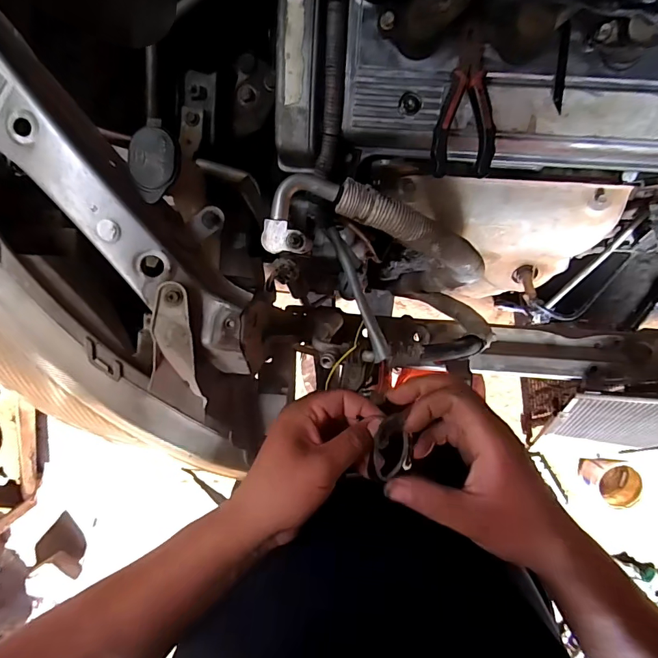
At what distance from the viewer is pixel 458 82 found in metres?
0.36

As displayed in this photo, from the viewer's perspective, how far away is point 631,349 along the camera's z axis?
0.87 meters

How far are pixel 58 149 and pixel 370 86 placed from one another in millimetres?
262

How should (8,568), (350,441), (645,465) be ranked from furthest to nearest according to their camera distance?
(8,568) > (645,465) > (350,441)

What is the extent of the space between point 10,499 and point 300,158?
1.63 m

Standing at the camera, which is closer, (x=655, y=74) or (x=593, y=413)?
(x=655, y=74)

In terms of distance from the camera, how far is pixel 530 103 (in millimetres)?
379

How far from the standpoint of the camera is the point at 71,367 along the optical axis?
36.9 centimetres

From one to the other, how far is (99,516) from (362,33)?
1.71 m

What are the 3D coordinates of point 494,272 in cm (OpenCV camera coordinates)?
(24.2, -8.2, 61.9)

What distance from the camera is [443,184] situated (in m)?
0.49

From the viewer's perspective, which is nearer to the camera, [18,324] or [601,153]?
[18,324]

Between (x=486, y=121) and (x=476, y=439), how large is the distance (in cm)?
27.0

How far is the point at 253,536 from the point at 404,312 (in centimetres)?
109.4

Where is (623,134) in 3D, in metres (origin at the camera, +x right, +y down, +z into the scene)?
(0.266, -0.176, 0.383)

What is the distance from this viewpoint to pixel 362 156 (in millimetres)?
437

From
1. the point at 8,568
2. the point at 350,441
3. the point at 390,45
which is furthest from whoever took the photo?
the point at 8,568

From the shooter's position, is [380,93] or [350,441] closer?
[350,441]

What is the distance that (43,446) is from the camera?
4.706ft

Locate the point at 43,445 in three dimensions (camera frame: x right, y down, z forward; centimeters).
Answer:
(-96.4, 39.2, 143.0)

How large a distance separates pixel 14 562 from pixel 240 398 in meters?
1.58

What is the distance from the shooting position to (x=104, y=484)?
1.53 m

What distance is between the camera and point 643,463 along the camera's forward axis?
1295 millimetres
